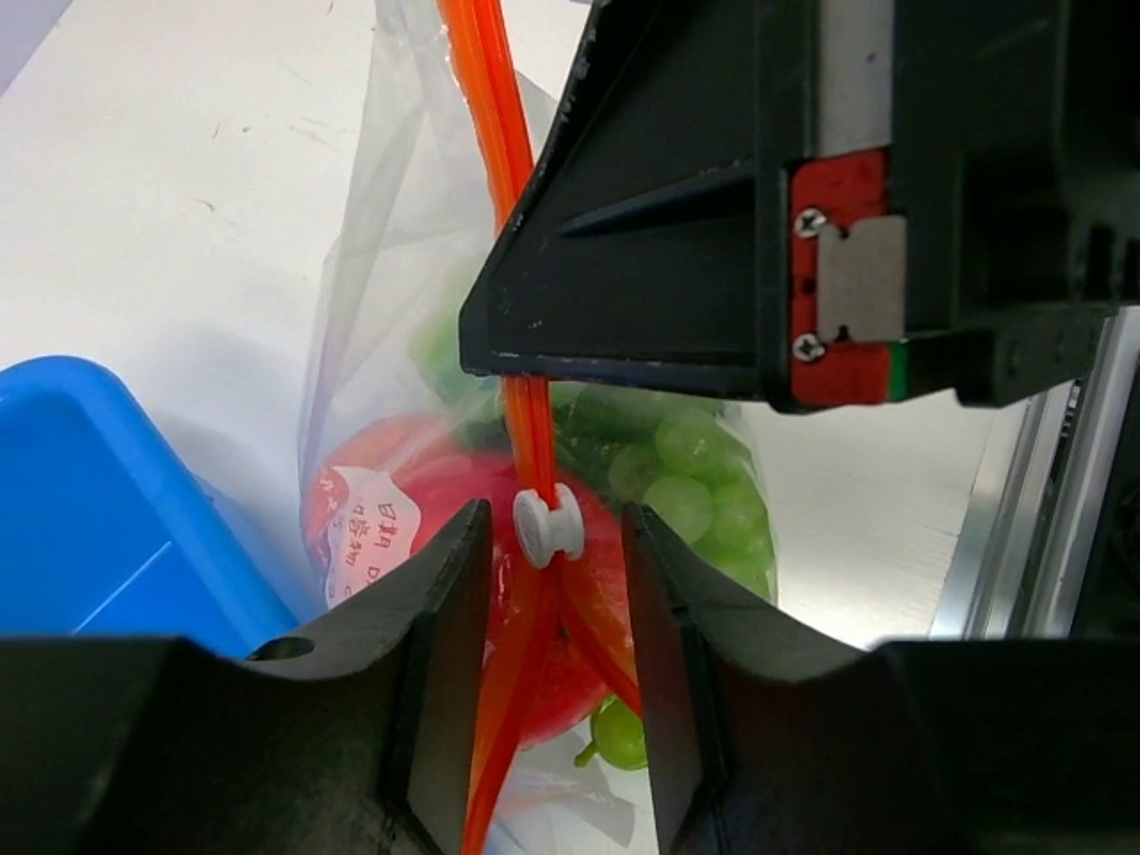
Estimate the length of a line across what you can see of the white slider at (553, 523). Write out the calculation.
Real size ≈ 1.5 cm
Endpoints: (516, 533), (582, 516)
Size in the image = sqrt((582 - 516)^2 + (533 - 516)^2) = 68 px
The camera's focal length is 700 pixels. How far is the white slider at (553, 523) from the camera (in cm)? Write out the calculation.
Distance from the camera = focal length * real size / size in the image = 700 * 1.5 / 68 = 15.4 cm
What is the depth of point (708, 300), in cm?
9.0
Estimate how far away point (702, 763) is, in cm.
7.0
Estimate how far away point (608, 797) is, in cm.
31.3
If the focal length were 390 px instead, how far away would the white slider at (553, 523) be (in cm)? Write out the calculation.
Distance from the camera = focal length * real size / size in the image = 390 * 1.5 / 68 = 8.6 cm
